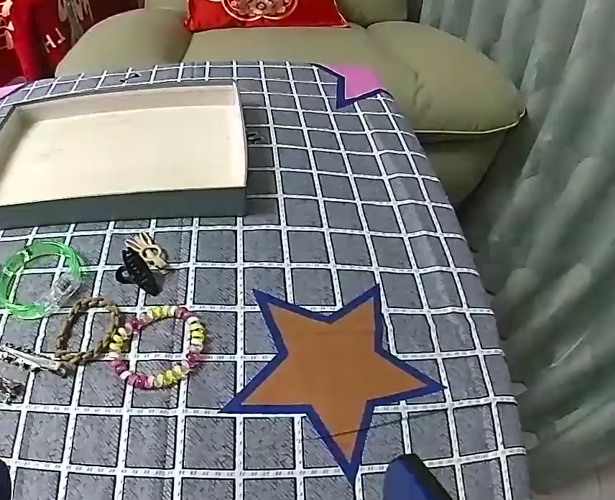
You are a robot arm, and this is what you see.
The surface at (x=228, y=488) sits 25 cm from the camera.
The surface at (x=204, y=398) sits 29 cm from the camera.
The surface at (x=342, y=54) sits 93 cm from the camera.
The surface at (x=216, y=197) sits 38 cm from the camera.
The surface at (x=357, y=326) sits 35 cm from the camera.
The surface at (x=182, y=389) sits 29 cm from the camera.
The surface at (x=57, y=230) has a depth from the camera of 37 cm.
